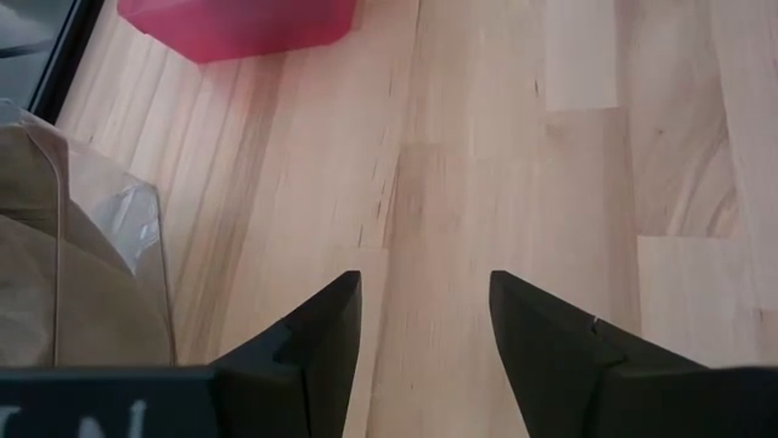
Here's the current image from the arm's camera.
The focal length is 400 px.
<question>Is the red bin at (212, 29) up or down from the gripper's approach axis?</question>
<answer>Up.</answer>
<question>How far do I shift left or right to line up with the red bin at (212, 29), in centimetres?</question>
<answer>16.0 centimetres to the left.</answer>
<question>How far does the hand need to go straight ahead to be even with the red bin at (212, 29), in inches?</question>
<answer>About 10.2 inches.</answer>
